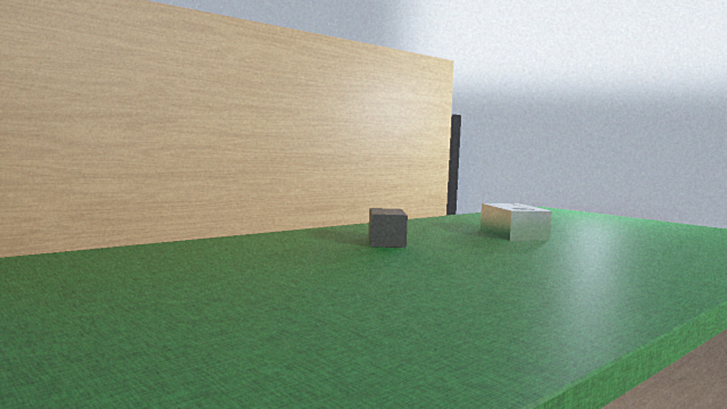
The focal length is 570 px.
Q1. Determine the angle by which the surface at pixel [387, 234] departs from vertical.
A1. 0°

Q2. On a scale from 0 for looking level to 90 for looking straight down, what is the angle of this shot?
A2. 6°

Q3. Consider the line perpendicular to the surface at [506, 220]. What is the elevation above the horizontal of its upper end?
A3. 0°

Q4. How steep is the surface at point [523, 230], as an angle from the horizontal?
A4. 90°

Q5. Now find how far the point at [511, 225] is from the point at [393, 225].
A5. 20.1 cm

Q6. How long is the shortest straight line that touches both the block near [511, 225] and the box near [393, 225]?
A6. 16.2 cm

